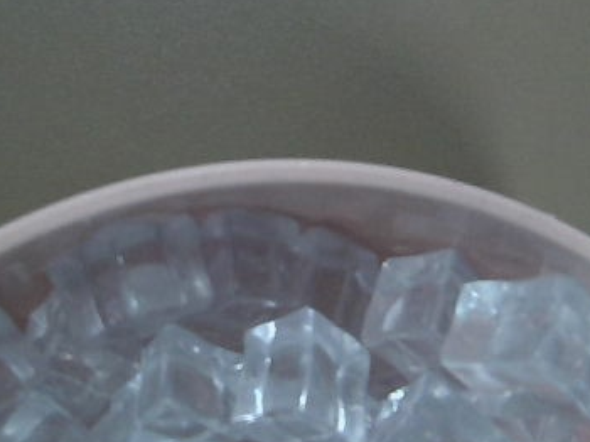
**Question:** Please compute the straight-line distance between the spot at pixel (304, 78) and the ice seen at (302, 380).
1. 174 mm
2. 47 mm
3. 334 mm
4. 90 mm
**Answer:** 4

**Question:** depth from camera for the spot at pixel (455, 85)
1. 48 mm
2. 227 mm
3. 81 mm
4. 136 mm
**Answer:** 2

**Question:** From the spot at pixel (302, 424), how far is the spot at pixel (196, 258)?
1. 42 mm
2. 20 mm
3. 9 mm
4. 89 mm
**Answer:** 1

